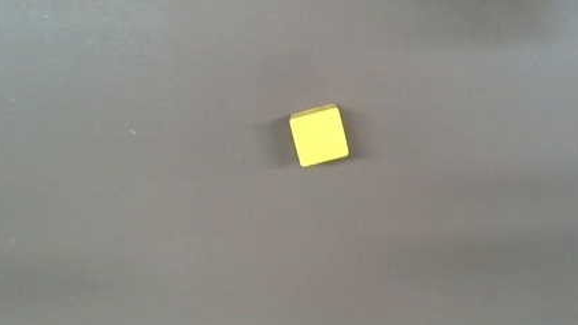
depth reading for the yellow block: 52 centimeters.
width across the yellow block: 5 centimeters.
